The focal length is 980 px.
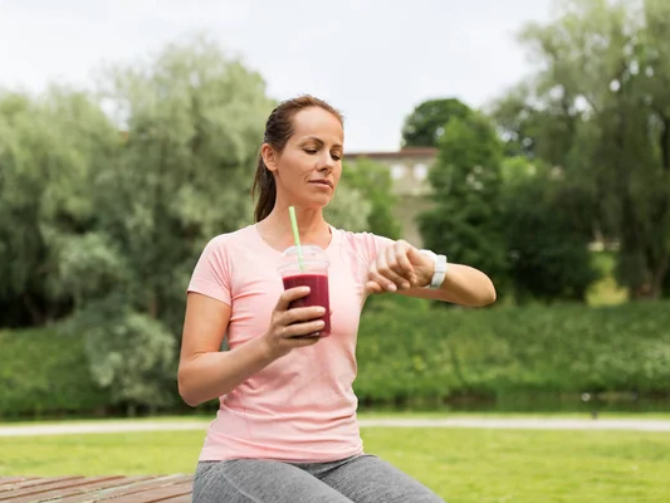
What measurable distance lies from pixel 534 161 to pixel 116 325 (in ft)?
58.1

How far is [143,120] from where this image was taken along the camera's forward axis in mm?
26347

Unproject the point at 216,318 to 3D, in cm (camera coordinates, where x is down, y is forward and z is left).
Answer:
(20, 288, 35)

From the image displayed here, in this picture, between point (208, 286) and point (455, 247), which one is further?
point (455, 247)

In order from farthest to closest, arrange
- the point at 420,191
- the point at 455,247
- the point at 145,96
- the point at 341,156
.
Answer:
the point at 420,191 > the point at 455,247 > the point at 145,96 > the point at 341,156

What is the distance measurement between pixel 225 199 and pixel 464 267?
24.1 meters

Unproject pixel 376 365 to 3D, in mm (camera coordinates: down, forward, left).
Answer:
(3536, 30520, -1289)

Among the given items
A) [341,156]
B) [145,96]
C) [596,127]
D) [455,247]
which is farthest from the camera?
[455,247]

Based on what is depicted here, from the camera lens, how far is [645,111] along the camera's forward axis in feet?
103

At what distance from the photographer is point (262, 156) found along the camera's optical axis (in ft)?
10.5

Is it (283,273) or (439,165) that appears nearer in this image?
(283,273)

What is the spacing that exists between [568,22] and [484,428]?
1955 centimetres

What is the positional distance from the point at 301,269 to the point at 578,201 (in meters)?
31.7

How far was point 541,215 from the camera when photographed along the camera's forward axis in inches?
1471

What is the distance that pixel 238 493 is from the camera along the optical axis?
2.78 metres

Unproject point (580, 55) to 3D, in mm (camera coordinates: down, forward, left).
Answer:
(-6380, 31987, -8000)

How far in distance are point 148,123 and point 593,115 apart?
1447cm

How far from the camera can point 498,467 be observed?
11233 millimetres

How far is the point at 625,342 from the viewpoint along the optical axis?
100 feet

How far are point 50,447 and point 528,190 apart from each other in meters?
26.0

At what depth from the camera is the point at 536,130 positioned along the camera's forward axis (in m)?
33.2

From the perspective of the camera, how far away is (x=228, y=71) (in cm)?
2684

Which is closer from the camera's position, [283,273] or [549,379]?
[283,273]
